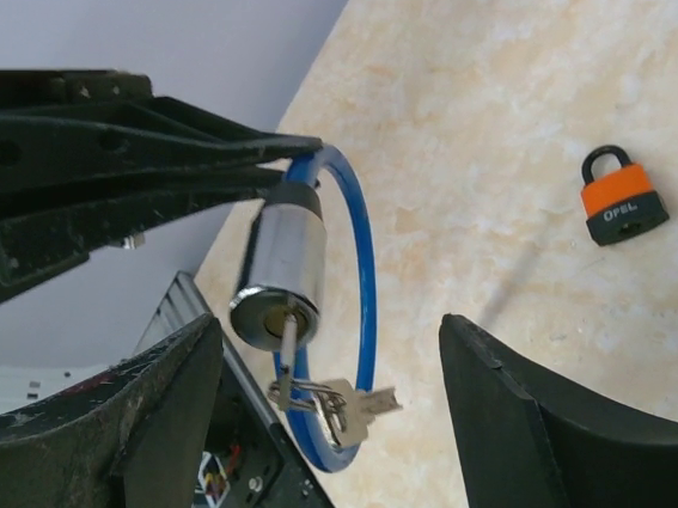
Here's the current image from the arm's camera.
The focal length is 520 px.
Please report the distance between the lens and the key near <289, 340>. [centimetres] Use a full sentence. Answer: From the viewpoint of this photo, the key near <289, 340> is 13.3 centimetres away.
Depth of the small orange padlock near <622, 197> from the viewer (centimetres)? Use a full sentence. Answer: In this image, the depth of the small orange padlock near <622, 197> is roughly 33.0 centimetres.
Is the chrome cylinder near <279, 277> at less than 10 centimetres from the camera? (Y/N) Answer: N
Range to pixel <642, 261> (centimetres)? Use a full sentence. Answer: Measured from the camera, pixel <642, 261> is 33.0 centimetres away.
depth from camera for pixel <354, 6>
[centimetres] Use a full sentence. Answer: In camera coordinates, pixel <354, 6> has a depth of 69.5 centimetres.
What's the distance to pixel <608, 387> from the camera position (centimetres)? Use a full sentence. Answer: The z-distance from the camera to pixel <608, 387> is 32.1 centimetres.
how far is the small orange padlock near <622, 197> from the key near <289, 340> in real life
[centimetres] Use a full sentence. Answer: The distance separating the key near <289, 340> and the small orange padlock near <622, 197> is roughly 28.4 centimetres.
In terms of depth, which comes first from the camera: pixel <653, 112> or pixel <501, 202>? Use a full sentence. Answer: Looking at pixel <653, 112> and pixel <501, 202>, the camera sits closer to pixel <653, 112>.
